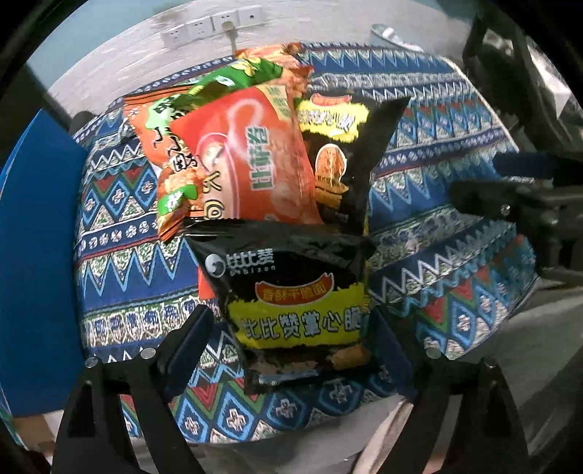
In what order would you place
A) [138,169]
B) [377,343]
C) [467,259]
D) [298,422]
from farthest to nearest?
[138,169], [467,259], [298,422], [377,343]

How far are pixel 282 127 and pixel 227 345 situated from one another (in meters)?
0.142

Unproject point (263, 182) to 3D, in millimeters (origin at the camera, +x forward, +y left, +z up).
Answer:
(108, 13, 32)

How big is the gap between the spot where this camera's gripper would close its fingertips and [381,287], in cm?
7.2

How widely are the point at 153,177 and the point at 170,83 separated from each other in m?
0.146

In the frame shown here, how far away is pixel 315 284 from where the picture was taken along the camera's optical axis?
0.294 ft

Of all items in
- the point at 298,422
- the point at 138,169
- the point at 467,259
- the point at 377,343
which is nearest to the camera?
the point at 377,343

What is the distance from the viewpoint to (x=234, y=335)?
0.102 m

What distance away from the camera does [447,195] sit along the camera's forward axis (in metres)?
0.185

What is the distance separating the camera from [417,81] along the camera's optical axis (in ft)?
0.734

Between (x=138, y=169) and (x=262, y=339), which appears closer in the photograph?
(x=262, y=339)

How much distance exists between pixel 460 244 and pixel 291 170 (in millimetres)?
169

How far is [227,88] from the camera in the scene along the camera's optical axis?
0.375 feet

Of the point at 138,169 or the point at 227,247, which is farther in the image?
the point at 138,169

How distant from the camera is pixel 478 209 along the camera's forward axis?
83 millimetres

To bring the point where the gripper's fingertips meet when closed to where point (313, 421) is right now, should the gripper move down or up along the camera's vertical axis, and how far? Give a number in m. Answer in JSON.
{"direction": "down", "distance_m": 0.079}

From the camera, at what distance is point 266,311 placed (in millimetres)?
93

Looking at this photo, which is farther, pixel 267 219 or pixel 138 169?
pixel 138 169

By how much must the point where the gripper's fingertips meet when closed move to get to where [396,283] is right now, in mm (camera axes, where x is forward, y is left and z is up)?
(24, -81, 6)

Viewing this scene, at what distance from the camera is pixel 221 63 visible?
20.5cm

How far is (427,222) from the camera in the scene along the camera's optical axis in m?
0.175

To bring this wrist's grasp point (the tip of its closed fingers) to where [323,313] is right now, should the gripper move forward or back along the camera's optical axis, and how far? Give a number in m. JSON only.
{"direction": "back", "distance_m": 0.039}

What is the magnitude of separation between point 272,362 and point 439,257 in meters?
0.155

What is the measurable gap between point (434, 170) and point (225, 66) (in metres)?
0.221

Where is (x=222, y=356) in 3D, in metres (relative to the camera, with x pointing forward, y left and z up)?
(0.138, 0.048, -0.077)

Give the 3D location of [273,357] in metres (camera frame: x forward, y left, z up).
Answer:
(0.102, 0.008, -0.056)
